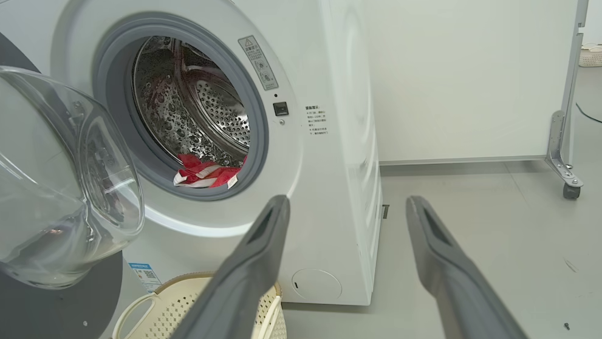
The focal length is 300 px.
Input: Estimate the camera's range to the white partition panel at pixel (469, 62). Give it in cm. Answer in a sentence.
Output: The distance between the lens and the white partition panel at pixel (469, 62) is 84.8 cm.
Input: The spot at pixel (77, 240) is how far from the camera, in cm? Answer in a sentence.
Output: Along the camera's viewing axis, the spot at pixel (77, 240) is 36.2 cm out.
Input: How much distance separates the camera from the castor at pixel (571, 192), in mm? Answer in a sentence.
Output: The estimated depth of the castor at pixel (571, 192) from the camera is 770 mm.
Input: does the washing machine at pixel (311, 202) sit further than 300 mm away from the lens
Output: yep
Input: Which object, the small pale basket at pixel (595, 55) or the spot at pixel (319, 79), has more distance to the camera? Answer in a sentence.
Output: Of the small pale basket at pixel (595, 55) and the spot at pixel (319, 79), the more distant from the viewpoint is the small pale basket at pixel (595, 55).
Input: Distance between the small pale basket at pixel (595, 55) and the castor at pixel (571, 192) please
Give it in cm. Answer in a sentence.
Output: The 3D distance between the small pale basket at pixel (595, 55) and the castor at pixel (571, 192) comes to 214.4 cm.
